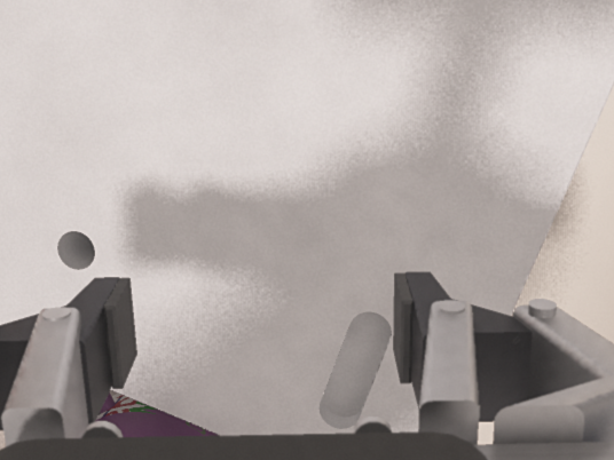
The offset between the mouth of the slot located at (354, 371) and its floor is 0.7 cm.
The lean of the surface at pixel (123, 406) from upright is 0 degrees.
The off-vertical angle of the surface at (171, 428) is 0 degrees.
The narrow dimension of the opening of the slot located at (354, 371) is 1.2 cm.
